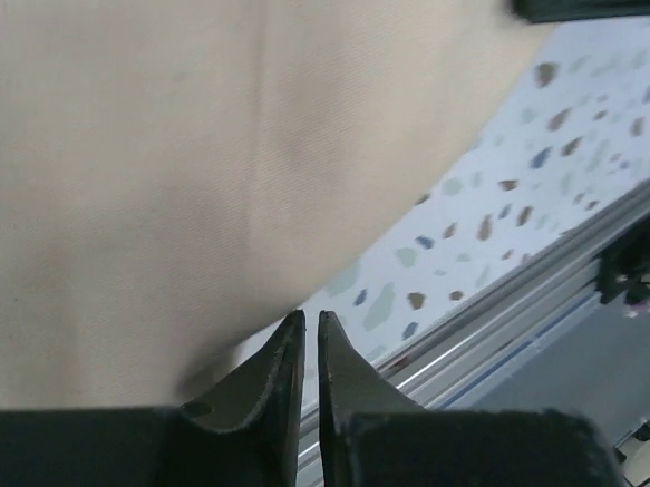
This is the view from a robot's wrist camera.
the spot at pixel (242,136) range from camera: 5.0 inches.
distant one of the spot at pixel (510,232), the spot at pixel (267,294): The spot at pixel (510,232).
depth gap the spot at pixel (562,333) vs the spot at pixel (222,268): 10.9 inches.
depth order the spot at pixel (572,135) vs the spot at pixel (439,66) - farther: The spot at pixel (572,135).
